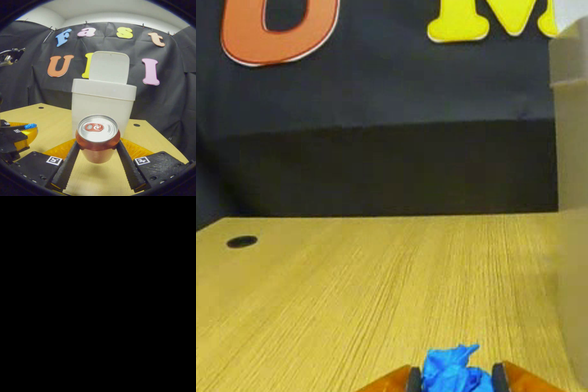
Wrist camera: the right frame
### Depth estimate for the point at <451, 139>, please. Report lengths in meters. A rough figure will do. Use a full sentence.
Seen from the camera, the point at <451, 139> lies at a depth of 0.65 m.

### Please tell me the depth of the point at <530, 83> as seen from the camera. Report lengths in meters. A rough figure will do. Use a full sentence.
The point at <530, 83> lies at roughly 0.62 m from the camera.

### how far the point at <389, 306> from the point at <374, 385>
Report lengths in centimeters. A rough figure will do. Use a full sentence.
The distance separating the point at <389, 306> and the point at <374, 385> is roughly 28 cm.

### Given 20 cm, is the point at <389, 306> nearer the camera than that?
No.

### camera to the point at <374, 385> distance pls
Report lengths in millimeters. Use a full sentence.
From the lens, the point at <374, 385> is about 130 mm away.

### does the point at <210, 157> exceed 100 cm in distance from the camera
No.

